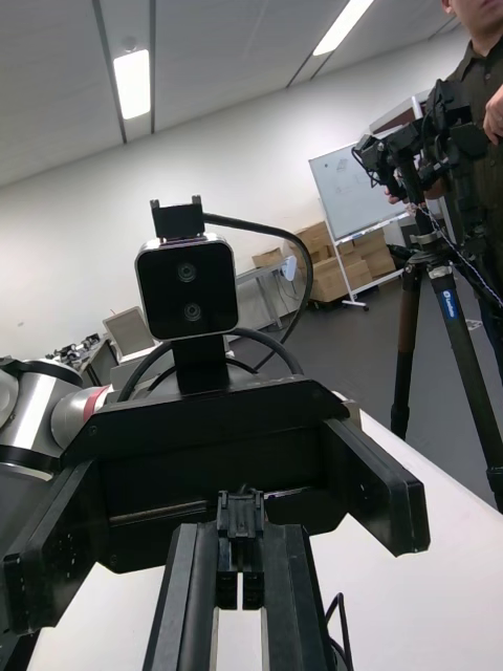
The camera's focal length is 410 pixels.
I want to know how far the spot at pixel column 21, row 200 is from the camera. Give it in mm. 4470 mm
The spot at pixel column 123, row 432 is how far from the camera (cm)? 16 cm
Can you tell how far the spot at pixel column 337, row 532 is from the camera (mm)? 640 mm
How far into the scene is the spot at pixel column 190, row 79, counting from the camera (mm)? 3770 mm
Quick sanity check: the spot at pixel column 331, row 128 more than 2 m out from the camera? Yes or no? Yes
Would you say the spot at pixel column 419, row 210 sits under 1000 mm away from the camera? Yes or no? Yes
